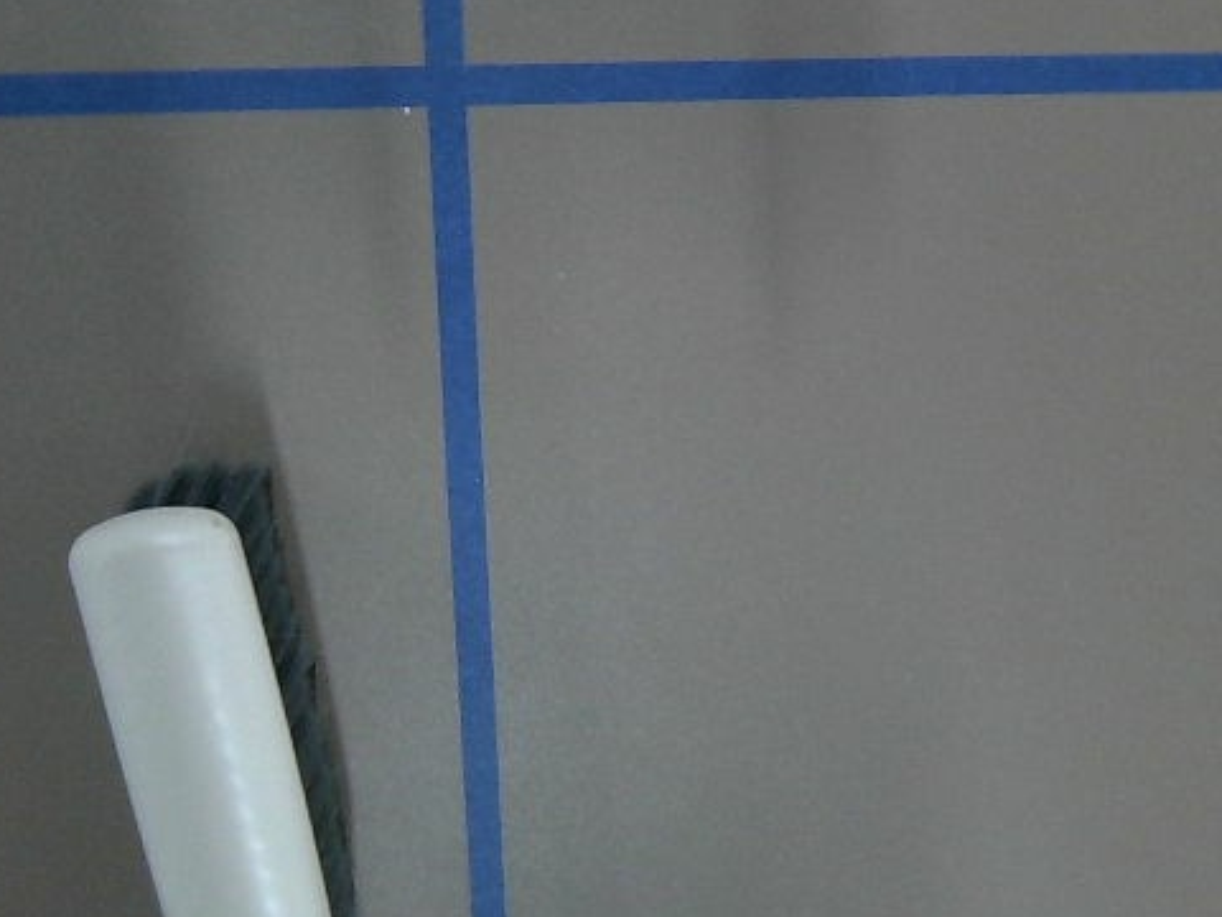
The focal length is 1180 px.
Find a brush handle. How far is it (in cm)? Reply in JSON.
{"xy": [161, 574], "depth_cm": 26.3}
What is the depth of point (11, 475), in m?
0.310
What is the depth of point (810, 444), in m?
0.333
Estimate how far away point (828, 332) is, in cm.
32.7
